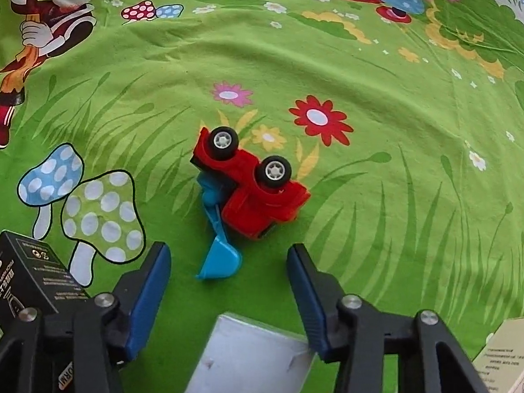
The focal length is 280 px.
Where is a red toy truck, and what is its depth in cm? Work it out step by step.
Location: (259, 193)
Opposite edges: (222, 126), (274, 223)
Apparent span = sqrt((274 - 222)^2 + (223 - 126)^2) = 110 px
Real span ≈ 4.6 cm
Depth = focal length * real span / apparent span = 280 * 4.6 / 110 = 11.7 cm
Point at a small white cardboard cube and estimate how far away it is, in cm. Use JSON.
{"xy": [251, 372], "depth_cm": 7.8}
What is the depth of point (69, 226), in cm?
13.7
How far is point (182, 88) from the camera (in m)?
0.173
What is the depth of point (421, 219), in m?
0.127
